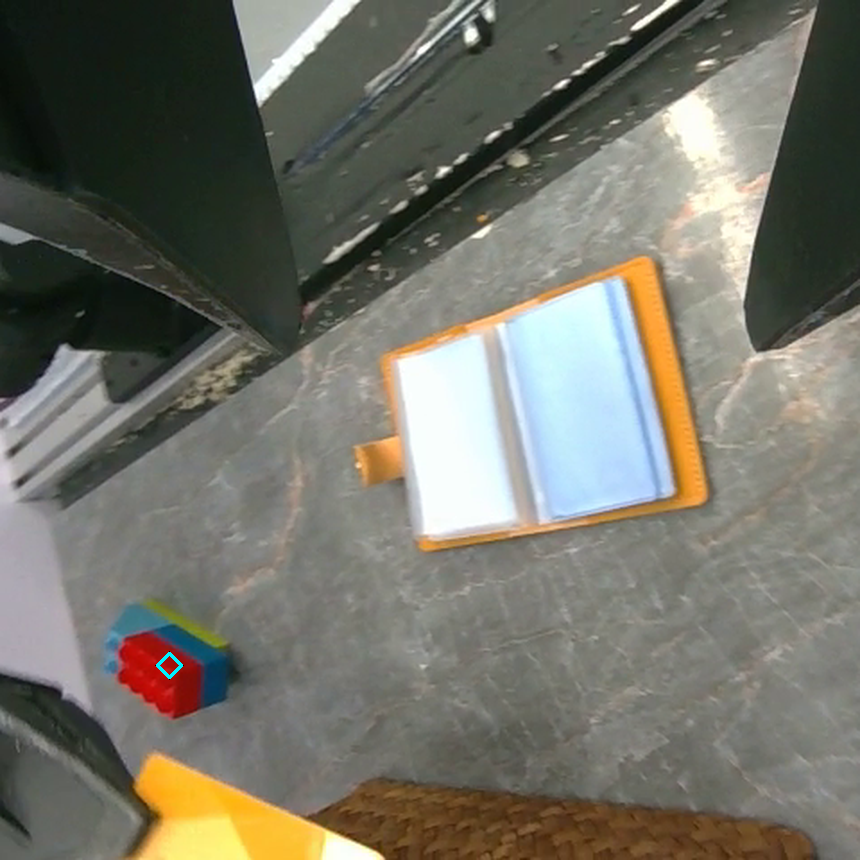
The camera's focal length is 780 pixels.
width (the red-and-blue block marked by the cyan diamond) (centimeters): 5.9
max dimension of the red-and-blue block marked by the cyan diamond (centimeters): 9.1
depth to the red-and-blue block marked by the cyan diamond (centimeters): 48.0
